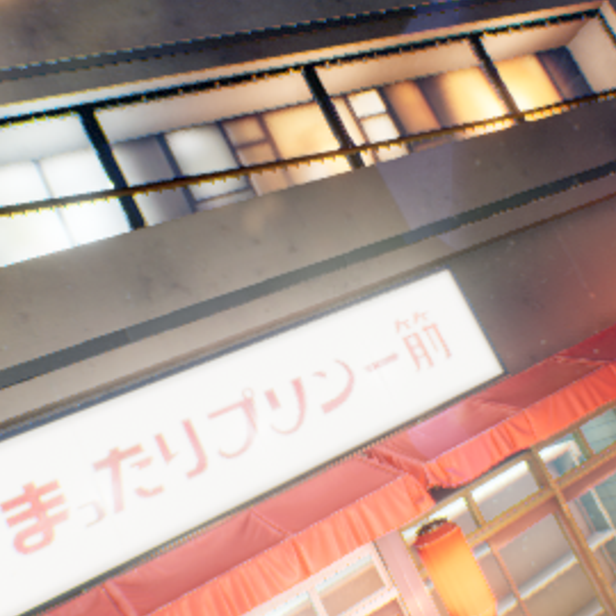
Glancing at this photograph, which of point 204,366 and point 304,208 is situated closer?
point 204,366

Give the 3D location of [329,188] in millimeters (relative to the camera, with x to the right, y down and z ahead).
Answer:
(273, -1370, 8412)

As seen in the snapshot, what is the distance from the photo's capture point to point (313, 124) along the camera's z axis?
1000cm

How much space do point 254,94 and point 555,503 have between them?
616cm

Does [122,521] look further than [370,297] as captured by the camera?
No

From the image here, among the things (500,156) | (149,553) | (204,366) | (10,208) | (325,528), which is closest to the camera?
(10,208)

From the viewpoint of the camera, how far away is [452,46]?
10602mm

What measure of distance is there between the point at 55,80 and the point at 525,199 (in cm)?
573

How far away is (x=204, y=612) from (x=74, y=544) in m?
1.62

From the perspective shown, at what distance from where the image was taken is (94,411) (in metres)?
6.91

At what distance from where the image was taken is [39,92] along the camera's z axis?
303 inches

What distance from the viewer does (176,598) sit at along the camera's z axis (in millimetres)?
5432

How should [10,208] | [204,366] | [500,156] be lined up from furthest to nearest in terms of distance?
[500,156], [204,366], [10,208]

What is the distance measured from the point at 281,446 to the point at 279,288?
164 centimetres

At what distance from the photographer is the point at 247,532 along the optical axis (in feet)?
20.6

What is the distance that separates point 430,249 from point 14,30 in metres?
5.03

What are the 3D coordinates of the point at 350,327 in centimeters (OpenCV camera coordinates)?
(49, 22, 809)

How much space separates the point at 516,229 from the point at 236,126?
384 cm

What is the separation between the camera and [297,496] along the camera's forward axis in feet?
21.9

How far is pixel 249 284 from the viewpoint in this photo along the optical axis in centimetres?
765

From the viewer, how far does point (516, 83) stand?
11.6 meters

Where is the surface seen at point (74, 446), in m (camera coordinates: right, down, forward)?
(-2.09, 1.25, 6.75)

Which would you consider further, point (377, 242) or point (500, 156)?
point (500, 156)
